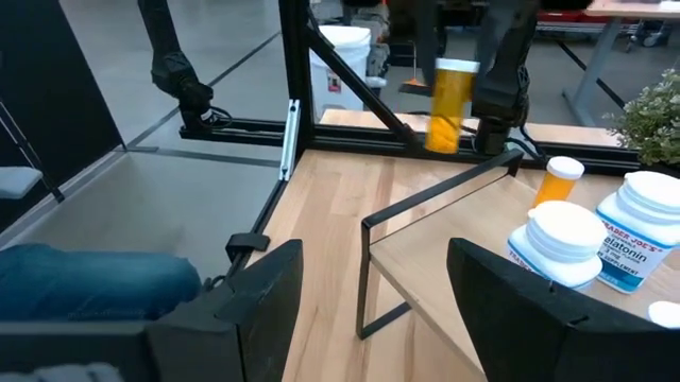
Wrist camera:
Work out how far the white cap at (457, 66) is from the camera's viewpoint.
8.7 in.

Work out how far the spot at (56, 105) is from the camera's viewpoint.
72.3 in.

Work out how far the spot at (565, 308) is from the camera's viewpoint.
2.4 in.

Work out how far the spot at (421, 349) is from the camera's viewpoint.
14.7 in.

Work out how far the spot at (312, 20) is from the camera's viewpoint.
21.8 in.

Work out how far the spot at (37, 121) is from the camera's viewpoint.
69.1 in.

